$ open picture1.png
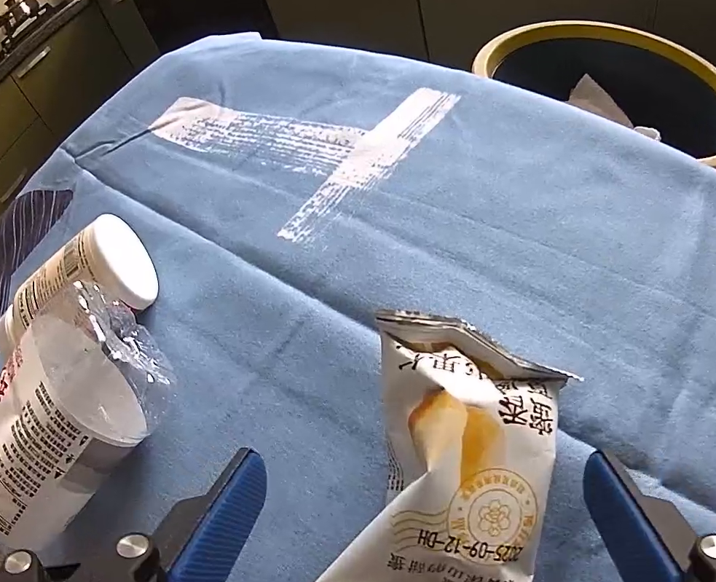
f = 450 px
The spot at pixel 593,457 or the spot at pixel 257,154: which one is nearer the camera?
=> spot at pixel 593,457
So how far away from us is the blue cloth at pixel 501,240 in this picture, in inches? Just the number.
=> 6.5
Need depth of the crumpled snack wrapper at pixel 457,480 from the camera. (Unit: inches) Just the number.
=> 3.6
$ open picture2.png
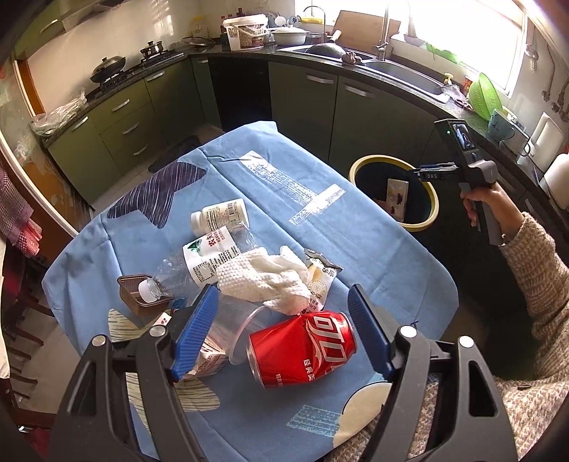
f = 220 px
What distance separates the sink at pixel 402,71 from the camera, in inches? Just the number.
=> 29.4
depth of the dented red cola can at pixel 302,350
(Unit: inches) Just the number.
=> 7.9
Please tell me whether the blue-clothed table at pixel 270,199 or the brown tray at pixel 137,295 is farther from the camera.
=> blue-clothed table
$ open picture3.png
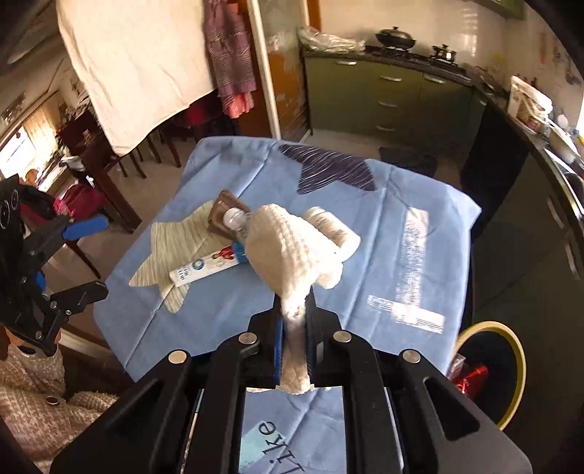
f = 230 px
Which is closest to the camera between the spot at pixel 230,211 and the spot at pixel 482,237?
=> spot at pixel 230,211
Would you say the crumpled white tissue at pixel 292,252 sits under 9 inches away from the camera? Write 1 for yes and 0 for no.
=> 1
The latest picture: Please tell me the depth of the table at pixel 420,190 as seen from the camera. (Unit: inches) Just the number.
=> 14.3
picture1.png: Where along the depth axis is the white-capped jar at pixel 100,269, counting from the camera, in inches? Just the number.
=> 6.3
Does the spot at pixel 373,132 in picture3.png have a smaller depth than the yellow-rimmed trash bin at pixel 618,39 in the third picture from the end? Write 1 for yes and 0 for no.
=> 0
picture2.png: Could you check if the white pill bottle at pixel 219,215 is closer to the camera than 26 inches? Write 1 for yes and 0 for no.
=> 1
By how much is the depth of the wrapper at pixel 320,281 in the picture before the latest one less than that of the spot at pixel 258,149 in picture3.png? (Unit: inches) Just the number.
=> 9.1
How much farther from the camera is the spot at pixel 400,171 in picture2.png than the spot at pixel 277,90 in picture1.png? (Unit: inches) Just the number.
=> 9.4
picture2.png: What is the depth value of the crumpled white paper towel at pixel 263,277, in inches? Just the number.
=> 9.3
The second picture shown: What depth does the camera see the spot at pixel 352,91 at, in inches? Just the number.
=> 26.1
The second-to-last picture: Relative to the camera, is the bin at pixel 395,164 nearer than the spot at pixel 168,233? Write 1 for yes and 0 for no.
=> 0
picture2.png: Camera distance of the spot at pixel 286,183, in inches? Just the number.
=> 15.5
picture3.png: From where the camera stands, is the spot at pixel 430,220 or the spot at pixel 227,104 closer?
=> spot at pixel 430,220
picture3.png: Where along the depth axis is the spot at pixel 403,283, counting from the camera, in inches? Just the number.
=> 11.3
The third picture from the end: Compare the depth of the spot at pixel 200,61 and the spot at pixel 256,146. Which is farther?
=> spot at pixel 200,61
